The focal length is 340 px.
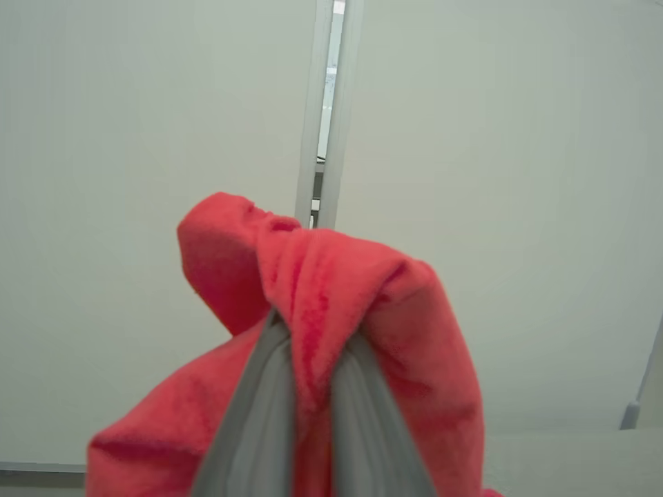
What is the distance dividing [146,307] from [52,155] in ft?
1.061

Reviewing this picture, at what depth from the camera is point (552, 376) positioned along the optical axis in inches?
33.59

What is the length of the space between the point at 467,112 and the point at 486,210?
0.207 metres

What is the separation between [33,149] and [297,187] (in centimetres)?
48.0

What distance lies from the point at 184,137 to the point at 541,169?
2.434ft

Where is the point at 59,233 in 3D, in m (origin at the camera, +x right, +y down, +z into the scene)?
(-0.504, -0.027, 0.577)

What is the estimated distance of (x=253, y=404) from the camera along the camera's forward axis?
0.060 metres

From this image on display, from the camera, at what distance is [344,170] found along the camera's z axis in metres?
0.678

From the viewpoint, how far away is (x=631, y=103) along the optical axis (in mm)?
785

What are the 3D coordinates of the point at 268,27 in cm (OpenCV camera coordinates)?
(-11.4, -40.5, 60.4)

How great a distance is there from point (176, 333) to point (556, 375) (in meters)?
0.886

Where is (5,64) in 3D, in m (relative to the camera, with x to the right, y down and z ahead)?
(-0.559, -0.317, 0.510)

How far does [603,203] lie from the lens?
809mm

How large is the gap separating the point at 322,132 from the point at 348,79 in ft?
0.365

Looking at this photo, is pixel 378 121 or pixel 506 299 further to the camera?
pixel 506 299

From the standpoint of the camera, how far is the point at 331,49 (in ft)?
2.088

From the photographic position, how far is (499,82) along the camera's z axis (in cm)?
71.3

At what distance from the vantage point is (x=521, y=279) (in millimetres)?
795

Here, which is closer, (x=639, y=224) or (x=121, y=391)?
(x=121, y=391)

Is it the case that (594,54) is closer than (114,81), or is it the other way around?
(114,81)

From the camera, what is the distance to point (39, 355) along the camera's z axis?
0.597 meters

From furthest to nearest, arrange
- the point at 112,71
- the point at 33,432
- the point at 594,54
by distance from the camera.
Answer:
1. the point at 594,54
2. the point at 33,432
3. the point at 112,71

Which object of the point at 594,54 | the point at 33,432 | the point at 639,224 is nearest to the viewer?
the point at 33,432
